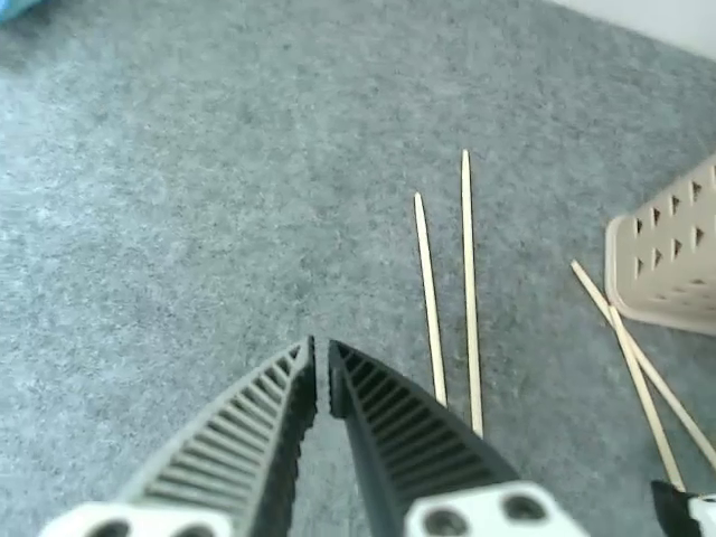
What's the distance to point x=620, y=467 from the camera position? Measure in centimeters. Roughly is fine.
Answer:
Roughly 30 cm.
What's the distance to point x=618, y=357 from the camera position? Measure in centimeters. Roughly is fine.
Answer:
Roughly 32 cm.
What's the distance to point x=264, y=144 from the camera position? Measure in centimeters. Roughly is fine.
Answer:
Roughly 34 cm.
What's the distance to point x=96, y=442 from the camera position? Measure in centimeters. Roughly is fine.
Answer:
Roughly 27 cm.
